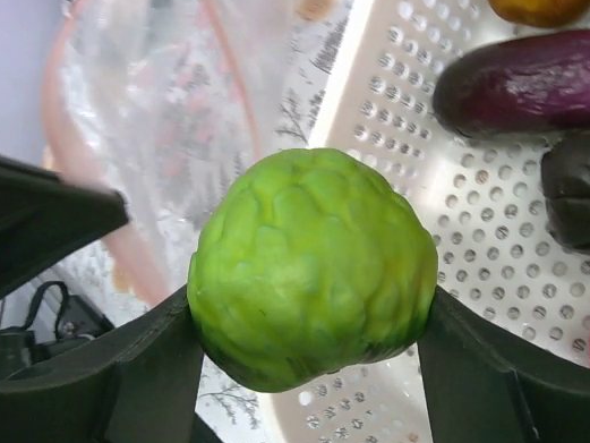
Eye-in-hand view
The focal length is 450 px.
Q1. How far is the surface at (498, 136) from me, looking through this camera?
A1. About 205 millimeters from the camera.

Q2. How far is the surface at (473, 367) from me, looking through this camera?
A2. About 87 millimeters from the camera.

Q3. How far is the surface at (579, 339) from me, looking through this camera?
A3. About 200 millimeters from the camera.

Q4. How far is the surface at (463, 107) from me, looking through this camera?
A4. About 202 millimeters from the camera.

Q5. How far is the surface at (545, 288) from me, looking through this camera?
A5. About 212 millimeters from the camera.

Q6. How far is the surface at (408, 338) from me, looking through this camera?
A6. About 116 millimeters from the camera.

